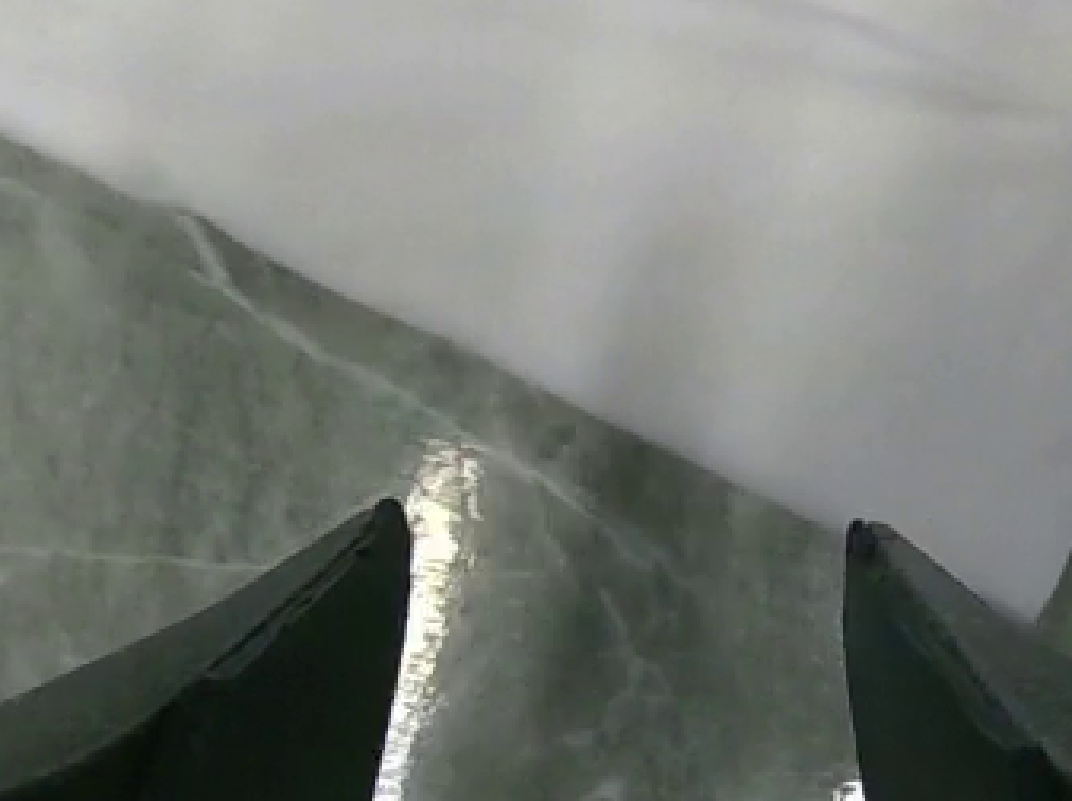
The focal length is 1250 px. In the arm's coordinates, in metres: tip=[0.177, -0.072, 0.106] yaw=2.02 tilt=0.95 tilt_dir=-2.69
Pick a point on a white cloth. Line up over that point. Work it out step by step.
White cloth: pixel (736, 27)
Spot straight below the gripper: (651, 527)
Error right in the picture ≈ 0.016 m
Error up in the picture ≈ 0.103 m
Picture right, in the arm's axes = (cos(yaw), sin(yaw)) = (cos(2.02), sin(2.02)) = (-0.434, 0.901)
Picture up, in the arm's axes = (-sin(yaw), cos(yaw)) = (-0.901, -0.434)
Move = error right × picture right + error up × picture up = 0.016 × (-0.434, 0.901) + 0.103 × (-0.901, -0.434) = (-0.100, -0.030) m
New position = tip + move = (0.177, -0.072) + (-0.100, -0.030) = (0.077, -0.102) m
Length of the move = √((-0.100)² + (-0.030)²) = 0.104 m
Already lined up (within 0.02 m)? 0.104 ≥ 0.02, so no
